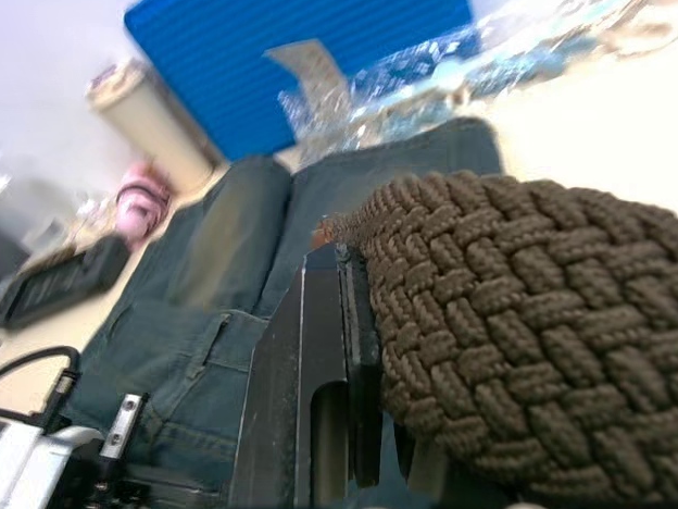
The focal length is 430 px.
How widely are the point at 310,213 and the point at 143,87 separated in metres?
0.332

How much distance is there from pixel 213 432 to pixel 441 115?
376mm

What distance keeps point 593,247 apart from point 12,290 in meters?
0.779

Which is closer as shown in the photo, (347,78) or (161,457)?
(161,457)

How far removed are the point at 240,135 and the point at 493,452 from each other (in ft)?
1.917

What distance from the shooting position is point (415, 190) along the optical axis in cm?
6.9

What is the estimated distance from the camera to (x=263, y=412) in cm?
6.1

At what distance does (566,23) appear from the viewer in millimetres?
429

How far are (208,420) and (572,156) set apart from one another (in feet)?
1.119

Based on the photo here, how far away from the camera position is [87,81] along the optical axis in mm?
625

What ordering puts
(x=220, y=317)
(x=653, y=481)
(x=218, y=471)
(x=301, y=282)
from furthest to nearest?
(x=220, y=317) → (x=218, y=471) → (x=301, y=282) → (x=653, y=481)

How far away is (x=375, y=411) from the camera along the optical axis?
0.202 ft

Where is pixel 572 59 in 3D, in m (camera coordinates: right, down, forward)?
(0.235, -0.197, 0.418)

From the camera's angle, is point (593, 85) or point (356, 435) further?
point (593, 85)

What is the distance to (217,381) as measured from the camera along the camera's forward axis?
31.1cm

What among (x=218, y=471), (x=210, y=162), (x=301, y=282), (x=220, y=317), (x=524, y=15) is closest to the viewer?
(x=301, y=282)

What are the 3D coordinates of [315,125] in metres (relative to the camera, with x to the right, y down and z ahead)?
(-0.029, -0.158, 0.519)

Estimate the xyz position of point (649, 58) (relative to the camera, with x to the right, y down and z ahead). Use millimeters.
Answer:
(283, -179, 377)

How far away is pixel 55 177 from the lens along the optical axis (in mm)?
763

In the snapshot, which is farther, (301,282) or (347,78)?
(347,78)

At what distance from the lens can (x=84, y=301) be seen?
589mm

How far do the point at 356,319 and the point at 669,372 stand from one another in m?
0.040

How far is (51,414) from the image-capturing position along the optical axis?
23.1 centimetres
